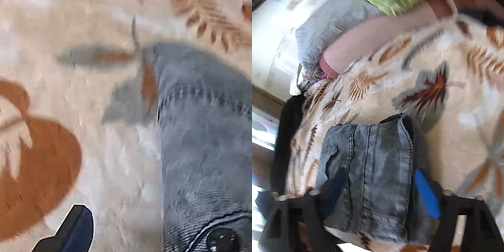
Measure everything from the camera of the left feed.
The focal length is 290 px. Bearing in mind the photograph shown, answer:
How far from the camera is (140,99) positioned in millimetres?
217

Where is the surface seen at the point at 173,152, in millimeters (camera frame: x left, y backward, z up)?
(-24, -146, -13)

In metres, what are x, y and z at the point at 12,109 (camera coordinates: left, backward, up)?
(0.071, -0.172, 0.011)

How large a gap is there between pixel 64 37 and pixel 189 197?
17.2 cm

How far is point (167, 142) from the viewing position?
0.504 feet

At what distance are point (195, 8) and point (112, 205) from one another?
1.005ft

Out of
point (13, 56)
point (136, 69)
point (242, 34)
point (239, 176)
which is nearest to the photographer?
point (239, 176)

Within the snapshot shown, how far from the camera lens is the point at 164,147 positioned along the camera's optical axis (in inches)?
6.09

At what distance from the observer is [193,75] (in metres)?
0.18

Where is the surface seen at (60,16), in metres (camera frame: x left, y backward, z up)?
(0.063, -0.252, 0.100)

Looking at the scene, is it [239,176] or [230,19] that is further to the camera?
[230,19]

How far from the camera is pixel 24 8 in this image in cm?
24.3

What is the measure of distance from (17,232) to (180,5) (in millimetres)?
331

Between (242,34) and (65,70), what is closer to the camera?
(65,70)

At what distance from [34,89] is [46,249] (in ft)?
0.41

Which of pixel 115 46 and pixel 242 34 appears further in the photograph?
pixel 242 34

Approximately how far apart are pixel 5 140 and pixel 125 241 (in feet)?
0.28

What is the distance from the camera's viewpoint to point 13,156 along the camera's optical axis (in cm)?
15.3

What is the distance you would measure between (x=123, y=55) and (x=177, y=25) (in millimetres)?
106

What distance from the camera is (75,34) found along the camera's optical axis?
0.24 meters

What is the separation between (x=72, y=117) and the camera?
18.4cm

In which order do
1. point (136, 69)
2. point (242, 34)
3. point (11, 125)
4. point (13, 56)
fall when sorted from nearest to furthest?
point (11, 125) → point (13, 56) → point (136, 69) → point (242, 34)

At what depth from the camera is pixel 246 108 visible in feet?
0.55
